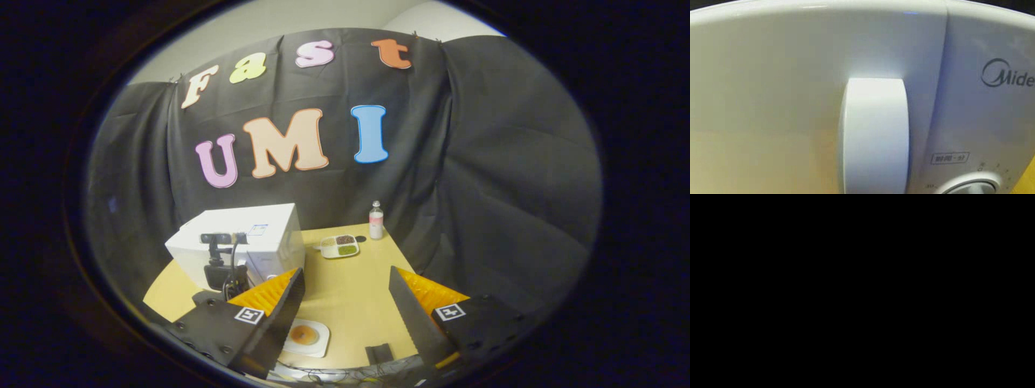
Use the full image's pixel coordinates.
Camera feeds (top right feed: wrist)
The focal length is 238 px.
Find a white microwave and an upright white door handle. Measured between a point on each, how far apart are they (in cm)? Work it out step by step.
White microwave: pixel (749, 116), depth ≈ 9.2 cm
Upright white door handle: pixel (875, 154), depth ≈ 7.2 cm
Gap across the image ≈ 5.4 cm
Depth gap = 9.2 - 7.2 = 2.0 cm
Total distance = sqrt(gap across the image^2 + depth gap^2) = sqrt(5.4^2 + 2.0^2) = 5.8 cm
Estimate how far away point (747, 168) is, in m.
0.11
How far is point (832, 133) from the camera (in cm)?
9.7
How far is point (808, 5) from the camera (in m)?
0.07
